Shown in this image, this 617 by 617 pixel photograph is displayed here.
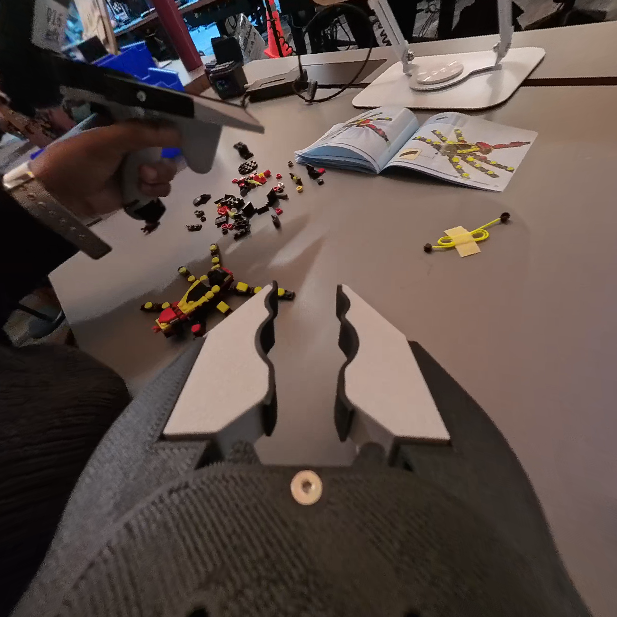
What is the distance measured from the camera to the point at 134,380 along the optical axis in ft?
0.781

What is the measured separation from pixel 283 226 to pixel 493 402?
0.840 ft

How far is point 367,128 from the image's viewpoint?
0.321 m

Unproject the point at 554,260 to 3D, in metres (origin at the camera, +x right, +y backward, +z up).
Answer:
(0.183, -0.192, 0.035)

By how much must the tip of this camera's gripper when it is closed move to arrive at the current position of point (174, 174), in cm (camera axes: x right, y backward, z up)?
(-13.7, -11.1, 12.1)

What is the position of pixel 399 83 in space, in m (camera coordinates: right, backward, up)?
(0.147, -0.419, 0.364)

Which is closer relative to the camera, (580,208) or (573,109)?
(580,208)

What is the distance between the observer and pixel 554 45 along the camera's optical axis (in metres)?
0.357

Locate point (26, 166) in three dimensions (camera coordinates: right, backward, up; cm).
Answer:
(-23.6, -21.7, 11.9)

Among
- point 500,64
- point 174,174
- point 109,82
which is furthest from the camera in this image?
point 500,64

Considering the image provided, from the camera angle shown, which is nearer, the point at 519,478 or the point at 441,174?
the point at 519,478

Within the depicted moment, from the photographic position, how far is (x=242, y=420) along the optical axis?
0.218 ft

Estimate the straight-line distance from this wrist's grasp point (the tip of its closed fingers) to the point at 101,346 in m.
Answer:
0.259

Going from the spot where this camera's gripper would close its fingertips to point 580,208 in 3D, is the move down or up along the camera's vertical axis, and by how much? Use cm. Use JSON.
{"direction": "up", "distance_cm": 6.7}

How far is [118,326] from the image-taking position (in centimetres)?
28.7

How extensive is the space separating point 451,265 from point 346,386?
18.5 centimetres

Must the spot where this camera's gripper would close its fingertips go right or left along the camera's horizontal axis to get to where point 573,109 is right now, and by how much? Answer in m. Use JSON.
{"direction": "right", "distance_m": 0.282}

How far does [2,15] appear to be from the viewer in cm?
17.1

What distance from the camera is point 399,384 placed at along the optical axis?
7.6 centimetres

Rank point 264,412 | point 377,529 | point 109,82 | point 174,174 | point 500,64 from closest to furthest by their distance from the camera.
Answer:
point 377,529 → point 264,412 → point 109,82 → point 174,174 → point 500,64

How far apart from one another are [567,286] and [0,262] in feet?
1.495

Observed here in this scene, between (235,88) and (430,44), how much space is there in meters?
0.425

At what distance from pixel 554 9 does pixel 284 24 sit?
2.281 meters

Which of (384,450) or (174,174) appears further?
(174,174)

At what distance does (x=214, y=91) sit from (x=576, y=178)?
2.778 feet

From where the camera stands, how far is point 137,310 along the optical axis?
0.959 ft

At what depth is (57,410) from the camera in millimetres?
181
